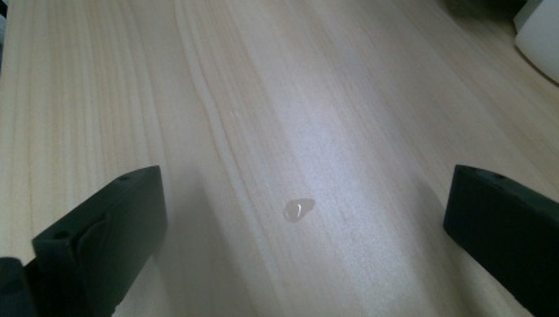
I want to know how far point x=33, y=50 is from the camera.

The depth is 0.134 m.

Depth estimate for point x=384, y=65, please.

Around 0.130 m.

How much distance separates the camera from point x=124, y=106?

Point x=124, y=106 sits about 0.119 m away.

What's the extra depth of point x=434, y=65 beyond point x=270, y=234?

About 0.034 m further away.

